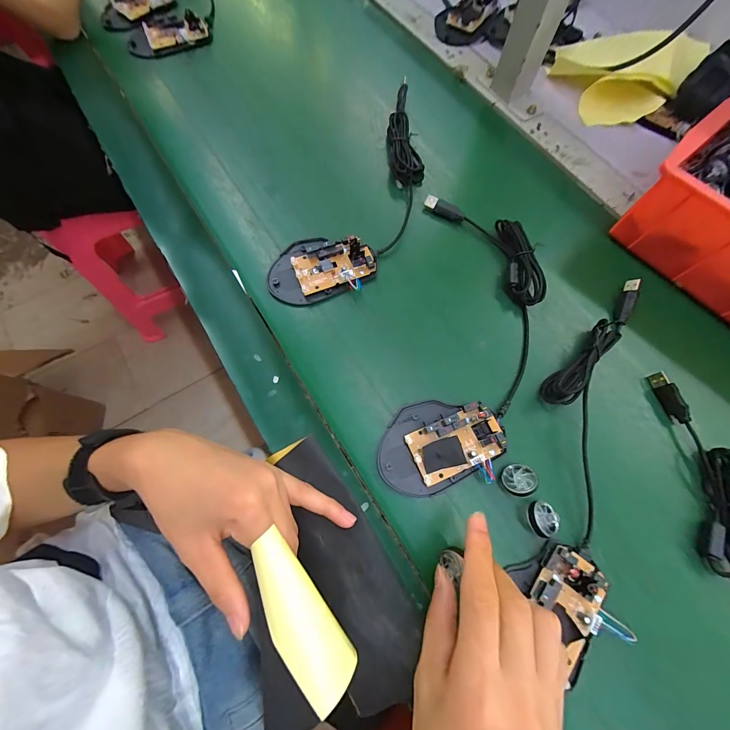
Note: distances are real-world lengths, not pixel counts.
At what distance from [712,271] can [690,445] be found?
0.165 meters

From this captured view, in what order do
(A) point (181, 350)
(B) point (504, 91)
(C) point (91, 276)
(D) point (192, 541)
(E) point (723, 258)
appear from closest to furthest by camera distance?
(D) point (192, 541) → (E) point (723, 258) → (B) point (504, 91) → (C) point (91, 276) → (A) point (181, 350)

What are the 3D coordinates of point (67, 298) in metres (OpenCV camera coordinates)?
(-1.082, -0.239, 1.191)

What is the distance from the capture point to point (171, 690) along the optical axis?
0.970 ft

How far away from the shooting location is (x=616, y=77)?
1.341ft

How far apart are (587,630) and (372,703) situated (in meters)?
0.159

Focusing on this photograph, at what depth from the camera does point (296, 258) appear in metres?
0.333

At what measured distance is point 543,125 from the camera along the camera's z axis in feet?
1.372

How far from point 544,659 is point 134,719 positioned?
265mm

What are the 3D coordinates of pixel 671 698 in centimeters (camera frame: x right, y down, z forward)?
(21.5, 23.5, 23.6)

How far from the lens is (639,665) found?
24.5 centimetres

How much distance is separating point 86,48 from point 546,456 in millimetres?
807

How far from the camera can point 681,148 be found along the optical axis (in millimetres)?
297

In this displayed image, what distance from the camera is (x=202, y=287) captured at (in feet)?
1.091

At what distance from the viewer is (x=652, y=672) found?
0.798 ft

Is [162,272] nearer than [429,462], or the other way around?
[429,462]

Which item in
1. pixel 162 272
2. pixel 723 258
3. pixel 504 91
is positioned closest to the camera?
pixel 723 258

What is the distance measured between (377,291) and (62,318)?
1364mm

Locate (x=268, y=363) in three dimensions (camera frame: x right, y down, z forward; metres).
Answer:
(-0.091, -0.001, 0.308)

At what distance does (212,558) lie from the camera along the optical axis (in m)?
0.214

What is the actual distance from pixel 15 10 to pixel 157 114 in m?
0.185

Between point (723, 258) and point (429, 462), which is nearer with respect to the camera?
point (429, 462)
